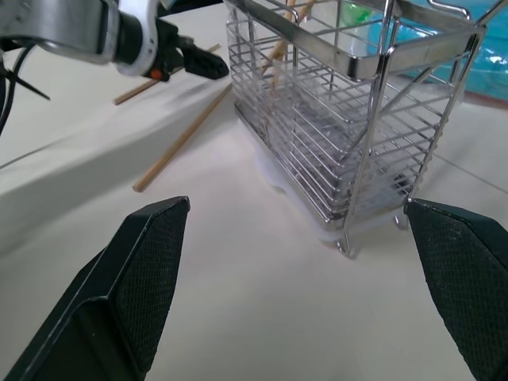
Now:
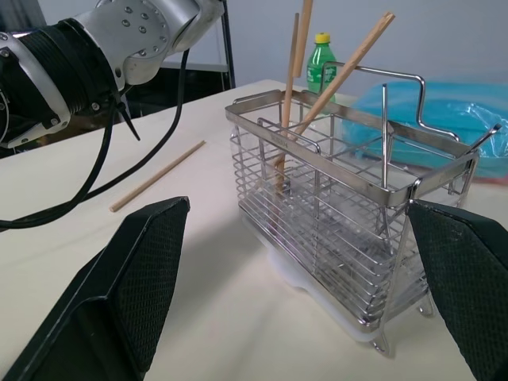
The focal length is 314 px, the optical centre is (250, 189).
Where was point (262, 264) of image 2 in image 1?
[245, 162]
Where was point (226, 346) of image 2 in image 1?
[192, 229]
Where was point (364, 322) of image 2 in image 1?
[329, 220]
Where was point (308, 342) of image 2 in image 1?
[271, 235]
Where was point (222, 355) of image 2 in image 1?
[187, 236]
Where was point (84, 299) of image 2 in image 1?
on the gripper
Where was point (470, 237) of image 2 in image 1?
on the gripper
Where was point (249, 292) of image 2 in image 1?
[226, 185]
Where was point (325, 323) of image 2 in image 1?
[294, 220]
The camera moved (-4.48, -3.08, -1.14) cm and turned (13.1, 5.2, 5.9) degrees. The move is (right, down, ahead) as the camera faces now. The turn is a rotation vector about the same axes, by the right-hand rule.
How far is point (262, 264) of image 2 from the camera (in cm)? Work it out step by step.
Same point in image 1: (245, 162)
Lens distortion: small
With the camera's turn undone = (245, 162) rotated by (-13.1, -5.2, -5.9) degrees = (217, 236)
Shift in x = 217 − 262 = -45 px
Pixels from centre = 217 − 250 = -33 px
Depth = (focal length × move right − pixels from centre × move ahead) / shift = (314 × (-4.48) − (-33) × (-1.14)) / (-45) = (-1406.72 − 37.62) / (-45) = -1444.34 / (-45) = 32.1 cm
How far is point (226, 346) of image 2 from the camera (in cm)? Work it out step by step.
Same point in image 1: (192, 229)
Lens distortion: small
With the camera's turn undone = (192, 229) rotated by (-13.1, -5.2, -5.9) degrees = (166, 315)
Shift in x = 166 − 226 = -60 px
Pixels from centre = 166 − 250 = -84 px
Depth = (focal length × move right − pixels from centre × move ahead) / shift = (314 × (-4.48) − (-84) × (-1.14)) / (-60) = (-1406.72 − 95.76) / (-60) = -1502.48 / (-60) = 25.0 cm
